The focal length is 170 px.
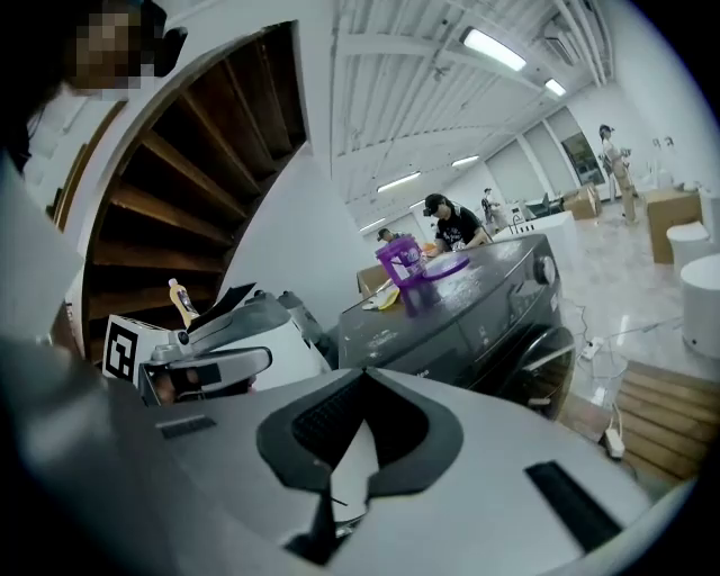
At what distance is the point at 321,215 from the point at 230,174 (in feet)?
2.885

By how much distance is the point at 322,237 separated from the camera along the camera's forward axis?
1.605 meters

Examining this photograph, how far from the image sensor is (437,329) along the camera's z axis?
0.819 feet

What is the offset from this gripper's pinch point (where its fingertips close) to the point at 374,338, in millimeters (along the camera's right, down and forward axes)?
(26, 52, 237)

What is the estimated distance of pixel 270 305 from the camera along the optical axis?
0.501 metres

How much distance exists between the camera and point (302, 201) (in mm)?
1533

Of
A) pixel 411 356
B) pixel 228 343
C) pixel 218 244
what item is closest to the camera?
pixel 411 356

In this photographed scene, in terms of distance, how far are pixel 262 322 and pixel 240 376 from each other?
0.318m

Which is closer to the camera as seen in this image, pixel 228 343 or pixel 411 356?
pixel 411 356

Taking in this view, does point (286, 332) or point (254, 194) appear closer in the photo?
point (286, 332)

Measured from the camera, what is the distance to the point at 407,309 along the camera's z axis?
393mm

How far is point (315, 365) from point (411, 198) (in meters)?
5.695

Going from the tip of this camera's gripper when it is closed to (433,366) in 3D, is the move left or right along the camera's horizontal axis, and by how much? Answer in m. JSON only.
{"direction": "right", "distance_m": 0.112}

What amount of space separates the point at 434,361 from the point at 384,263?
0.442 m

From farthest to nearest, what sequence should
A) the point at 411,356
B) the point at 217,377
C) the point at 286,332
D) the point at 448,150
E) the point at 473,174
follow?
the point at 473,174, the point at 448,150, the point at 286,332, the point at 411,356, the point at 217,377

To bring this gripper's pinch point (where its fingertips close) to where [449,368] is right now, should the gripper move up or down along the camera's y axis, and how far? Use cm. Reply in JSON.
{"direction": "down", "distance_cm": 7.6}

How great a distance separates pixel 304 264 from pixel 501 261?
1536 millimetres

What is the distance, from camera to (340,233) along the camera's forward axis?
165.2 centimetres

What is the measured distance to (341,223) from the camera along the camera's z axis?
165.1 cm

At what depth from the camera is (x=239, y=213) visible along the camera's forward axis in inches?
48.22

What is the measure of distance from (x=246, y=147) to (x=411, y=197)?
504.1cm

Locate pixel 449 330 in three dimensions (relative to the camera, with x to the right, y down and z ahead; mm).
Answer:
(131, 66, 243)

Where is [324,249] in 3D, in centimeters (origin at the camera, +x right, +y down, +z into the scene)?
(-39.2, -37.1, 161.6)

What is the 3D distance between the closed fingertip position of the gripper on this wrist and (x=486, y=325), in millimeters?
259

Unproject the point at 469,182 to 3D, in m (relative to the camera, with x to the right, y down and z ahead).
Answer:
(3.469, -3.457, 4.596)

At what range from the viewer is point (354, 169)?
8.915 feet
